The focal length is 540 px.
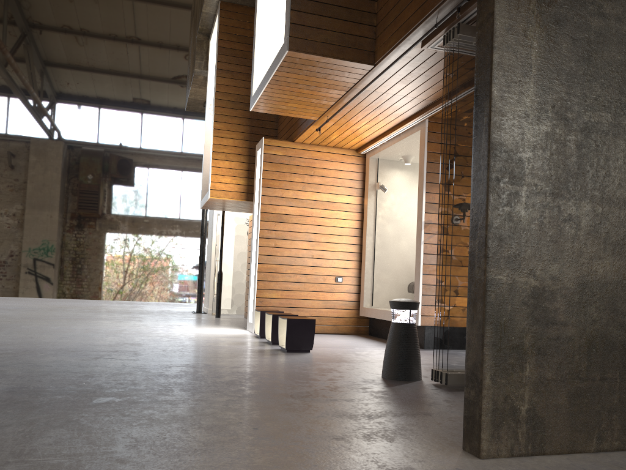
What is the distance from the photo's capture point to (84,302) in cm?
1560

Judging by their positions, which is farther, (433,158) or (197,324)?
(197,324)

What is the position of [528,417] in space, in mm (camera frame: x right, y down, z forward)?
(1035, 743, 2600)

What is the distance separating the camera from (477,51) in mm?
2731

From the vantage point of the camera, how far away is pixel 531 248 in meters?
2.63

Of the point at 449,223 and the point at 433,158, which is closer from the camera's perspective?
the point at 449,223

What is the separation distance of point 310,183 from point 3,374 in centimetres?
562

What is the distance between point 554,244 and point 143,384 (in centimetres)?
290

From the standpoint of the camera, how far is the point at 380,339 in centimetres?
836

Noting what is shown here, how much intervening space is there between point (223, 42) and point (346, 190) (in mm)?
3519

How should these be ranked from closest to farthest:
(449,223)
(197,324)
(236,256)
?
1. (449,223)
2. (197,324)
3. (236,256)

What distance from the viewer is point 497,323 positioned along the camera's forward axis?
2563mm

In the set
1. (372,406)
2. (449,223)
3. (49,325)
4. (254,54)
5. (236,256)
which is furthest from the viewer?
(236,256)

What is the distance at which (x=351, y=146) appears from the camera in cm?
880

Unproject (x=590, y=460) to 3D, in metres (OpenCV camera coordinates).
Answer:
(1.32, 0.94, 2.58)

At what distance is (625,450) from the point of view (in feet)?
9.07

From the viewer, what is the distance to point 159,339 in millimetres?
6945

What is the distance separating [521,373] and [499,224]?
0.72 meters

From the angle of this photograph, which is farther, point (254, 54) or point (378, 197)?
point (378, 197)

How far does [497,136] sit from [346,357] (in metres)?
3.84

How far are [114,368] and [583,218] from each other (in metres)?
3.71

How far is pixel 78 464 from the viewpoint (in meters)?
2.20

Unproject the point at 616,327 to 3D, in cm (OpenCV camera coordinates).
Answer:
(155, 33, 277)
